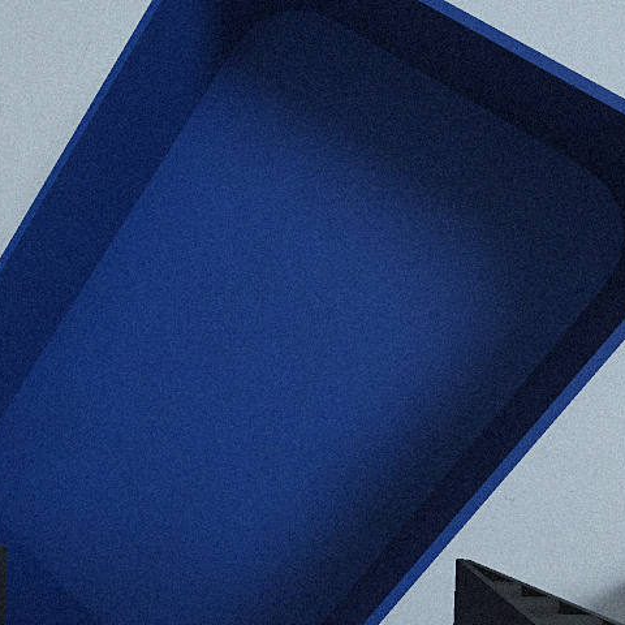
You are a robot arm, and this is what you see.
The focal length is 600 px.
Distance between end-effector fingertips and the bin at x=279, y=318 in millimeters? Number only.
134
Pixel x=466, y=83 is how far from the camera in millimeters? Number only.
214
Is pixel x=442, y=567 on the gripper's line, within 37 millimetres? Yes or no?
No
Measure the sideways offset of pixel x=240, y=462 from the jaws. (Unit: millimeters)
right 2
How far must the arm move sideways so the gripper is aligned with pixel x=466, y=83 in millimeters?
right 83
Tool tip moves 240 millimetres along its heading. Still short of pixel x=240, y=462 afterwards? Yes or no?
No
